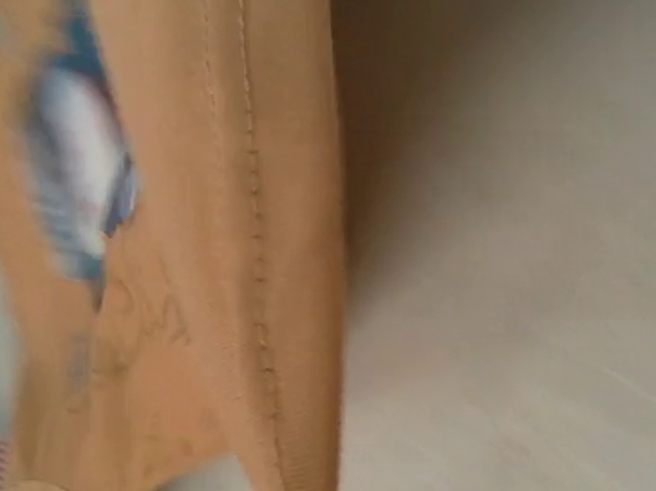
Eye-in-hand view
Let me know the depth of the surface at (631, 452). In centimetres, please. Somewhere near 20.1 centimetres.
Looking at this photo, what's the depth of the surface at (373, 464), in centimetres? The surface at (373, 464) sits about 28.7 centimetres away.
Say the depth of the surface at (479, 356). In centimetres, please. Its depth is about 23.6 centimetres.
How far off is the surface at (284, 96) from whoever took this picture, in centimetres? 10.2 centimetres or so.
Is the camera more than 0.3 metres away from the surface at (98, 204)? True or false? True
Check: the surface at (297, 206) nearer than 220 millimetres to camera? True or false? True
